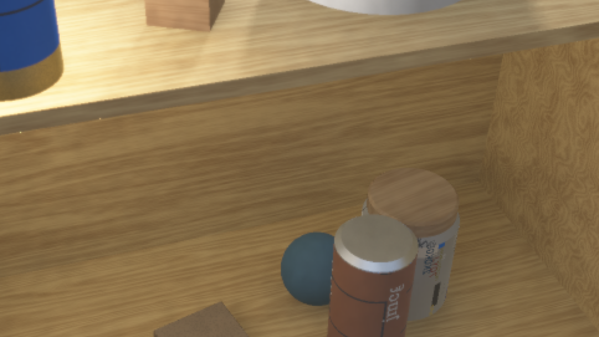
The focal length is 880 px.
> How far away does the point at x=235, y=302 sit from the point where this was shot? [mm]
692 mm.
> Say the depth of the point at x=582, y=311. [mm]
698 mm.
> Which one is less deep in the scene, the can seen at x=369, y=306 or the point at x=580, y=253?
The can seen at x=369, y=306.
